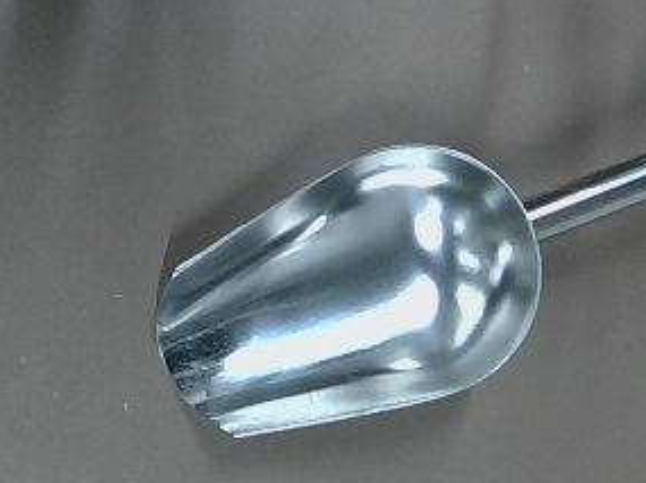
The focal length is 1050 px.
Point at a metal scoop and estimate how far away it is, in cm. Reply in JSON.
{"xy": [379, 291], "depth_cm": 41.0}
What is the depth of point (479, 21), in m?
0.454
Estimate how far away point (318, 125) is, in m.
0.434
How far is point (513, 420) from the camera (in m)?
0.444
